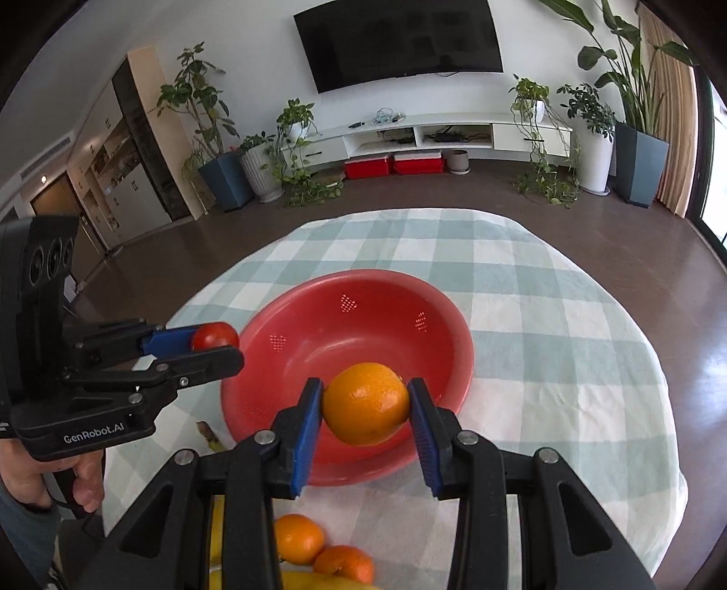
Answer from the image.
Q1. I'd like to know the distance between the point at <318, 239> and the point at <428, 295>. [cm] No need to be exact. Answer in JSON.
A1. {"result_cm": 28}

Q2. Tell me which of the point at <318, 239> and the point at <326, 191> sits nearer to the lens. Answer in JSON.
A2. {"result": "point at <318, 239>"}

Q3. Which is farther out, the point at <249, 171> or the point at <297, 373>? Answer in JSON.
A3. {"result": "point at <249, 171>"}

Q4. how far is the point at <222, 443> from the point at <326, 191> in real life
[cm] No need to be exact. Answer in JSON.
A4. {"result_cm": 191}

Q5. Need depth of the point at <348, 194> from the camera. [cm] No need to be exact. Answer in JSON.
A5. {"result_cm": 181}

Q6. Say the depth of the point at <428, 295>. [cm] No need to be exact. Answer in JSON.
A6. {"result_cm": 23}

